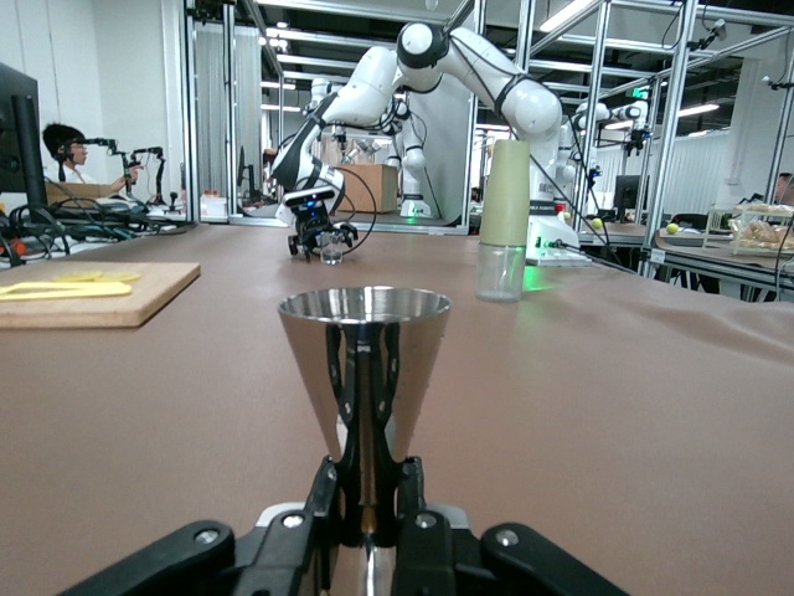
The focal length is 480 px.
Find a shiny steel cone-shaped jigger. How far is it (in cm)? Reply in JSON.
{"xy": [365, 342], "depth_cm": 11.0}
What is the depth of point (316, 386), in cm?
11.9
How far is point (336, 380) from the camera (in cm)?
11.4
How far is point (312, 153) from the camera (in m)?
1.096
